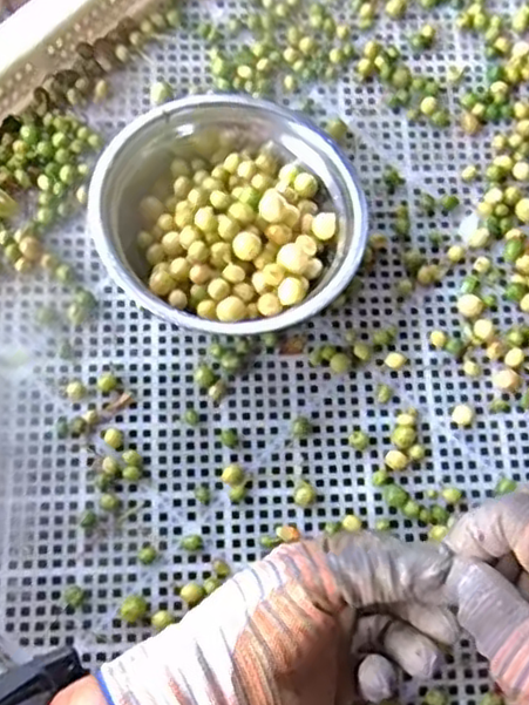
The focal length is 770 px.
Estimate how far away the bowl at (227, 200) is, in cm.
45.1
